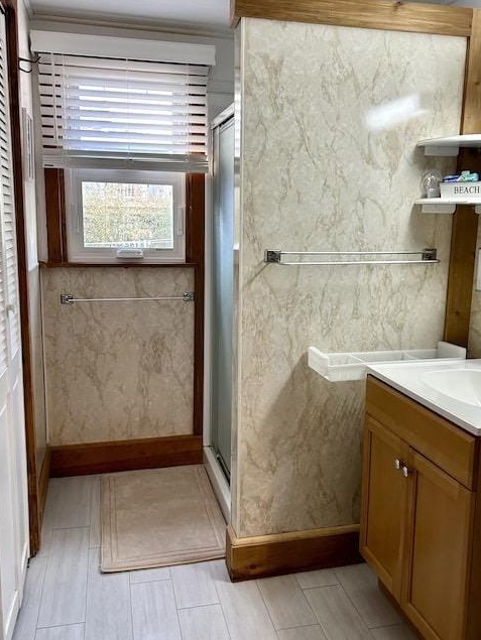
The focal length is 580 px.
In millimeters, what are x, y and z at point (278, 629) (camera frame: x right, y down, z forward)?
(139, 1118, 2107)

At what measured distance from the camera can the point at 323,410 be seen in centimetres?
241

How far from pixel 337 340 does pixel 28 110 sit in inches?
69.1

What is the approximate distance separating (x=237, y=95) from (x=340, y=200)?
559 millimetres

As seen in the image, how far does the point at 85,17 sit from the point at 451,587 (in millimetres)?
2943

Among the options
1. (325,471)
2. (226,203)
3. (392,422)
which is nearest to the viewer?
(392,422)

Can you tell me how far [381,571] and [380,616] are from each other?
0.22 m

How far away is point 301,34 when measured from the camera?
2138 mm

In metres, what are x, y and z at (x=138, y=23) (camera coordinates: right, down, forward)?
(-0.52, -1.53, 2.99)

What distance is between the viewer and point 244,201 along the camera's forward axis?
219 cm

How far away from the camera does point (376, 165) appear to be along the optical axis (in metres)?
2.28

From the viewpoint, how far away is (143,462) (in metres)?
3.41

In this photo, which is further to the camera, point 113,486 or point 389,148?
point 113,486

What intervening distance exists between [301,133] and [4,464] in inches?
61.4

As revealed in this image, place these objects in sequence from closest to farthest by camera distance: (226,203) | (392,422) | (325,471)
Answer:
(392,422), (325,471), (226,203)

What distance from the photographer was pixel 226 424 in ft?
10.2

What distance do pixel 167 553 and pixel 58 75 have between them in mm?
2381

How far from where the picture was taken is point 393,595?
2.02 metres

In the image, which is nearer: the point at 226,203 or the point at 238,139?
the point at 238,139

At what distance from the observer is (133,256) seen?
323cm

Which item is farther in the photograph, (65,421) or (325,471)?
(65,421)

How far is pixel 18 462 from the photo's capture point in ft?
7.20

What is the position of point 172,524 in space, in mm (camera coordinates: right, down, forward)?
(-323, 979, 2793)
